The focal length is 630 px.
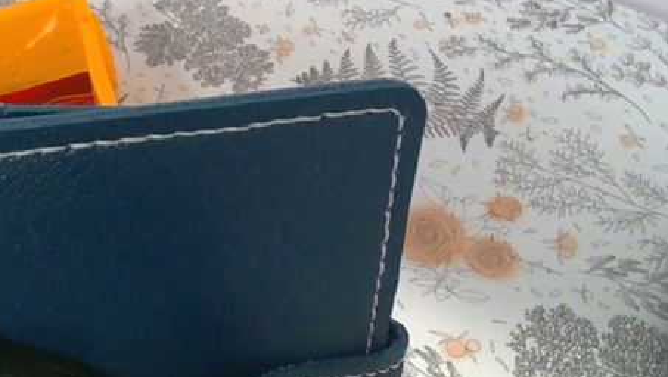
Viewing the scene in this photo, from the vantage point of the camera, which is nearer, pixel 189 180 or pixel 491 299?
pixel 189 180

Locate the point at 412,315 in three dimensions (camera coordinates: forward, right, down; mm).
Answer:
(410, 48, 81)

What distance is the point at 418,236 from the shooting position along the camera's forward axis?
438 mm

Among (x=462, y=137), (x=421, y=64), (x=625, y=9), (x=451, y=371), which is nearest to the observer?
(x=451, y=371)

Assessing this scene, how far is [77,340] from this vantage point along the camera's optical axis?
0.079 meters

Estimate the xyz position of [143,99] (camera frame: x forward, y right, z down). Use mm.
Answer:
(486, -150, -70)

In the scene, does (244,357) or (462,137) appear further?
(462,137)

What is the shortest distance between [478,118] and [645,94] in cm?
12.3

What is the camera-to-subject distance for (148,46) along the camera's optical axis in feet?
1.679

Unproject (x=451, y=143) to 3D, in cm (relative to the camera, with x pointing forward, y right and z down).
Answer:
(47.6, 8.2, -3.2)

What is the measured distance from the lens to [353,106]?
75 millimetres

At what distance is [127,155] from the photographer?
2.74 inches

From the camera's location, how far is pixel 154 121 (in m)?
0.069

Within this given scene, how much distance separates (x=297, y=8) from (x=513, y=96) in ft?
0.613

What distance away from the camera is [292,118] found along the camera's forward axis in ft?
0.245

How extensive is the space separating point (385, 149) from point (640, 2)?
0.541 meters

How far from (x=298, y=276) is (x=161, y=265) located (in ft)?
0.060

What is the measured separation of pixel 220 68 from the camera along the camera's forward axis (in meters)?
0.503

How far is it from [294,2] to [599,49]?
241 mm

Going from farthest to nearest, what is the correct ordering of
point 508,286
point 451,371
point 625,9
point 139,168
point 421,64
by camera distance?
point 625,9 → point 421,64 → point 508,286 → point 451,371 → point 139,168

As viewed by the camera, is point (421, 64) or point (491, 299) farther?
point (421, 64)

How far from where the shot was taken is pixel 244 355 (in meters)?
0.087
